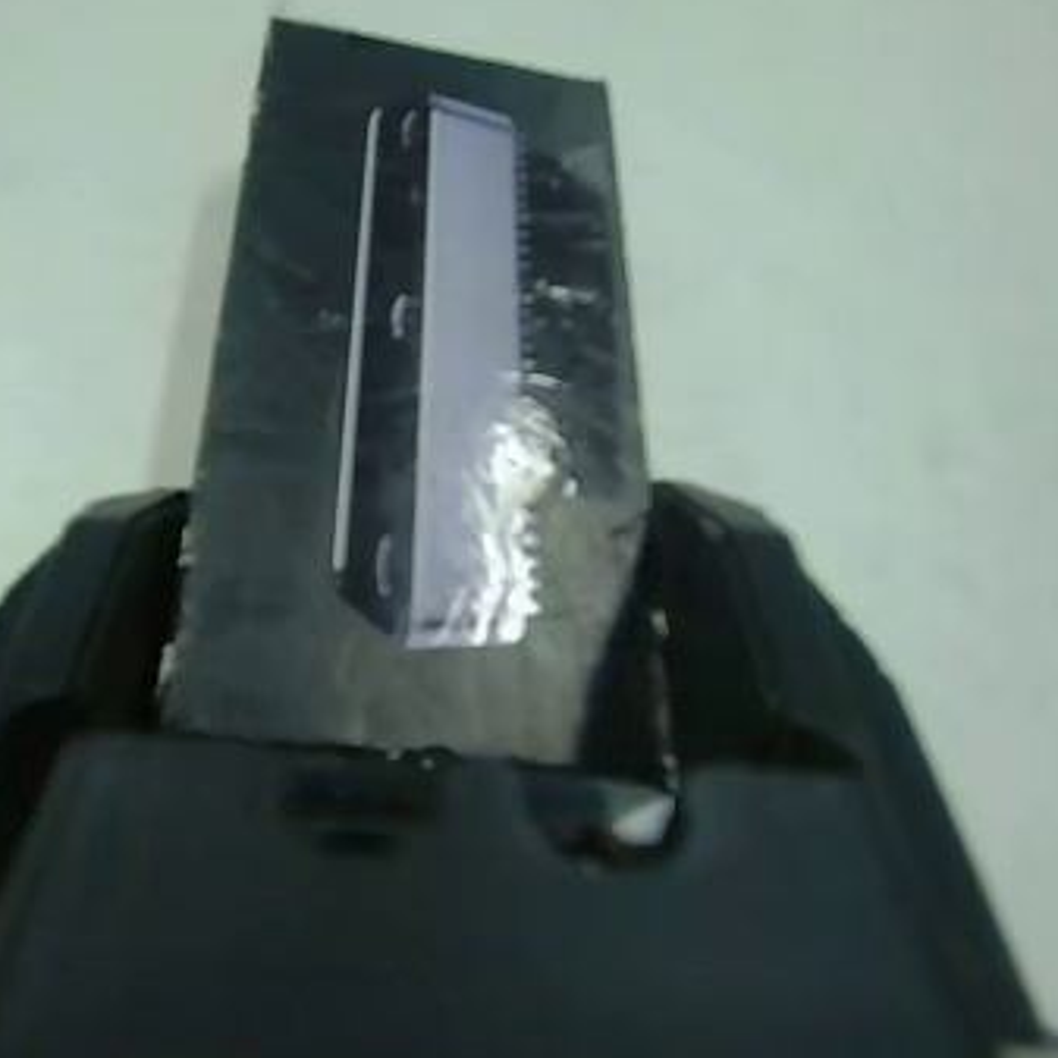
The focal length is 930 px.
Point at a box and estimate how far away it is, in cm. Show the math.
Location: (422, 488)
Endpoints: (214, 373), (639, 435)
Apparent span = √((639 − 214)² + (435 − 373)²) = 429 px
Real span ≈ 5.1 cm
Distance = focal length × real span / apparent span = 930 × 5.1 / 429 = 11.1 cm
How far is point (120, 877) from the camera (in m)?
0.05
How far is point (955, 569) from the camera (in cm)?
15.9
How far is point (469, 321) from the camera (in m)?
0.12
